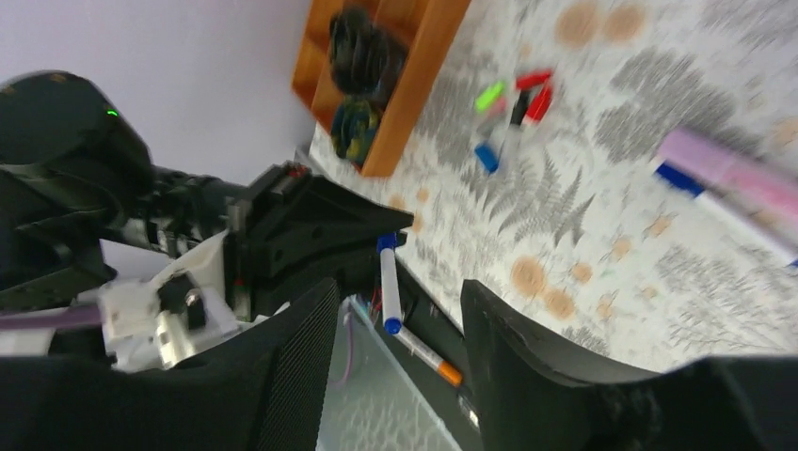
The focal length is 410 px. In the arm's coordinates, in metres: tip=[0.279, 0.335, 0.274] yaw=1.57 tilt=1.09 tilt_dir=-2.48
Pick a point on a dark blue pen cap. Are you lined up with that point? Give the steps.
Dark blue pen cap: pixel (386, 241)
Going straight down, the gripper lands at: (658, 229)
Error right in the image ≈ -0.113 m
Error up in the image ≈ -0.004 m
Image right, in the arm's axes = (cos(yaw), sin(yaw)) = (cos(1.57), sin(1.57)) = (0.001, 1.000)
Image up, in the arm's axes = (-sin(yaw), cos(yaw)) = (-1.000, 0.001)
Move = error right · image right + error up · image up = -0.113 · (0.001, 1.000) + (-0.004) · (-1.000, 0.001) = (0.004, -0.113) m
Target = tip + move = (0.279, 0.335) + (0.004, -0.113) = (0.283, 0.222) m
Distance to move = √(0.004² + (-0.113)²) = 0.113 m
Lined up (within 0.02 m)? 0.113 ≥ 0.02, so no
